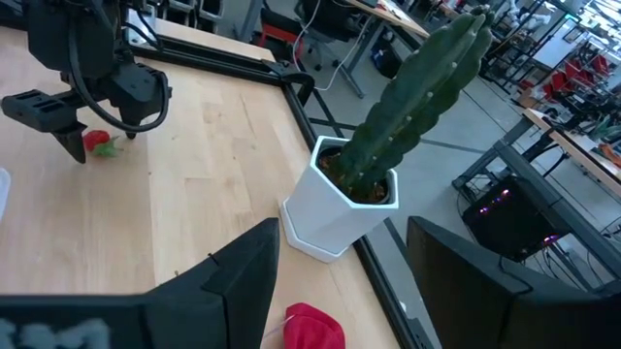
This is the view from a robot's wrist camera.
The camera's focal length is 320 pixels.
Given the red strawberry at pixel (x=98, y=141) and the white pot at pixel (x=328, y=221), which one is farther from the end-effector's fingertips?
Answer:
The red strawberry.
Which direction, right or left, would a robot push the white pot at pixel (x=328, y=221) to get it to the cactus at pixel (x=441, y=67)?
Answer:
Right.
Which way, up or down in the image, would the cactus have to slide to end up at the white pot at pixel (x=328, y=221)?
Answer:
Down.
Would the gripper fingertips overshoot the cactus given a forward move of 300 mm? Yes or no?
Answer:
Yes.
